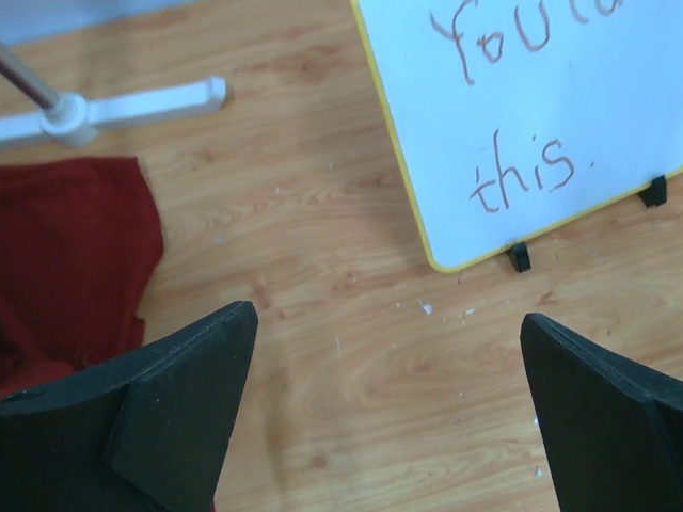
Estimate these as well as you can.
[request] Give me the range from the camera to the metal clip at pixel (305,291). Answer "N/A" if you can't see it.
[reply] N/A
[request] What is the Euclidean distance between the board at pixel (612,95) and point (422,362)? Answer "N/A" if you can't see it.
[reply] Around 11.3 inches.
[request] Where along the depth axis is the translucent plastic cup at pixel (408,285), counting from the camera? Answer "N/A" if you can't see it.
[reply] N/A
